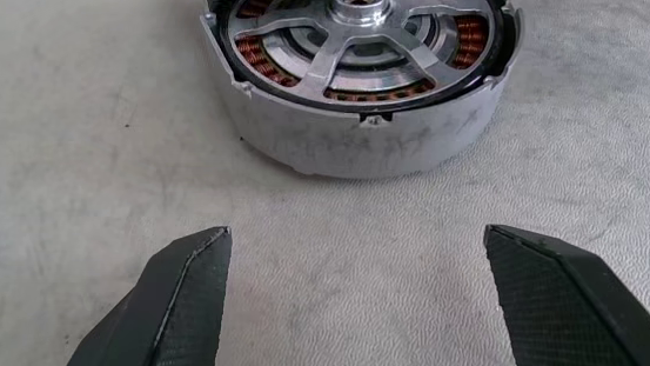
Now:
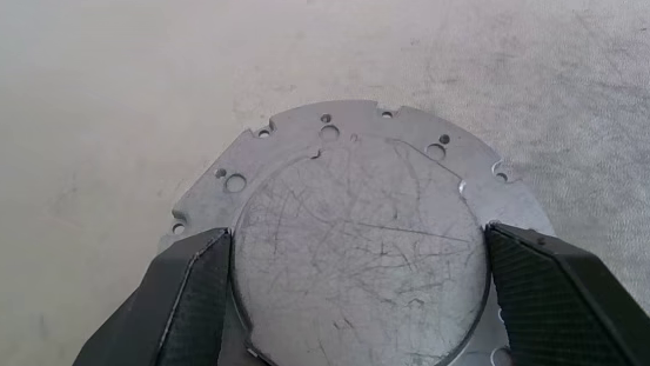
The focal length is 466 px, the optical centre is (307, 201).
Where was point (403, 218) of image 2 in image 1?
out of view
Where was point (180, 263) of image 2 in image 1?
on the gripper
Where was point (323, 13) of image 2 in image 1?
out of view
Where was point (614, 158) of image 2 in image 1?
out of view
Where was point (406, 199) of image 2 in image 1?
out of view
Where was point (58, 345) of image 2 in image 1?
[70, 53]
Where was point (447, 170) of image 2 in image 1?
out of view
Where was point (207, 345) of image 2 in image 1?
on the gripper
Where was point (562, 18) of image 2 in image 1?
out of view
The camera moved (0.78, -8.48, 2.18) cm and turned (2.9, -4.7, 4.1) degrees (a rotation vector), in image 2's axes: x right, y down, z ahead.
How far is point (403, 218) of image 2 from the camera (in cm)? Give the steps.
In image 1: out of view, so can't triangulate
Depth by eye ≈ 10.3 cm
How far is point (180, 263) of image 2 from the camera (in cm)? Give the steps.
In image 1: it moves with the camera, so can't triangulate
Depth by eye ≈ 7.9 cm
